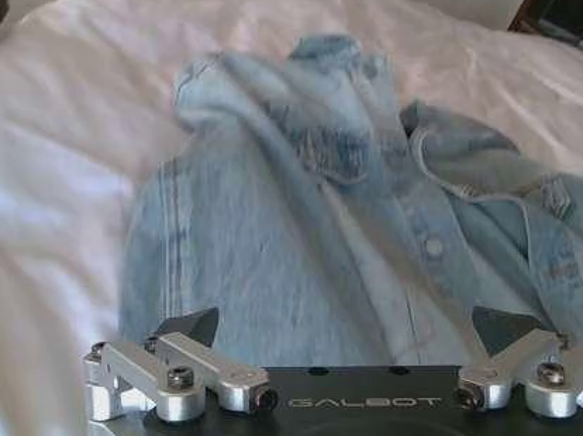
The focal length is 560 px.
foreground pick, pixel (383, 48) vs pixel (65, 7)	pixel (65, 7)
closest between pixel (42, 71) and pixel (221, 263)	pixel (221, 263)
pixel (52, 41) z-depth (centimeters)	56.5
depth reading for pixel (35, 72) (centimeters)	49.0
